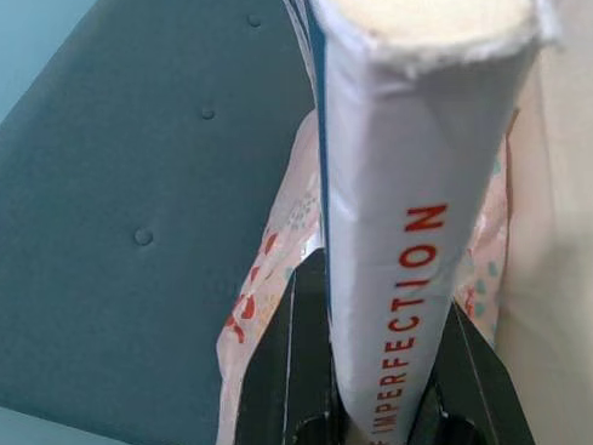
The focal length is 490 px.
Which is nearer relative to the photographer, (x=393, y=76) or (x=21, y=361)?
(x=393, y=76)

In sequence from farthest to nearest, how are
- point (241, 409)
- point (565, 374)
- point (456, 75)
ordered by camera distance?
point (565, 374) > point (241, 409) > point (456, 75)

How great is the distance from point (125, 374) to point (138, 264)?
13.8 centimetres

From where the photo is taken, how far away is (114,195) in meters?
0.67

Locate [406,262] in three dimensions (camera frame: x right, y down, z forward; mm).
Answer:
(12, 4, 53)

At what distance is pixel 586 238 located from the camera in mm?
427

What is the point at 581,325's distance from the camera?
391 millimetres

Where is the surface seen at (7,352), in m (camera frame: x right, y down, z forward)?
(-0.325, 0.146, 0.573)

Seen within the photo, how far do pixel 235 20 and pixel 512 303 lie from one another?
0.67 m

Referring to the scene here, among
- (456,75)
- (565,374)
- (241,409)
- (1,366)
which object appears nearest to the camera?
(456,75)

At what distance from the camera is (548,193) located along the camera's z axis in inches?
18.97

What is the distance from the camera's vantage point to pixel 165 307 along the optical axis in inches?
26.46

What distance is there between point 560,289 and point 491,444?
0.42m

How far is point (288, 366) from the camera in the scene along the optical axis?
0.229ft

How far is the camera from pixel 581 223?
1.432 ft

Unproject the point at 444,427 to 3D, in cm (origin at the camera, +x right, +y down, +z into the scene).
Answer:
(2.0, 2.8, 6.7)

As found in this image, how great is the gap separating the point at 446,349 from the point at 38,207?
646 mm

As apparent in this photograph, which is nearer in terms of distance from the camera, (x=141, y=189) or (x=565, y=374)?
(x=565, y=374)

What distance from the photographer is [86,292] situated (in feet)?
2.06

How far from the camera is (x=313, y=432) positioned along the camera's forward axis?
6.5cm

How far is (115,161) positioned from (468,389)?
2.245 ft

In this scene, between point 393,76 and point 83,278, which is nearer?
point 393,76

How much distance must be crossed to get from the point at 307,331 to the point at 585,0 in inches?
25.89
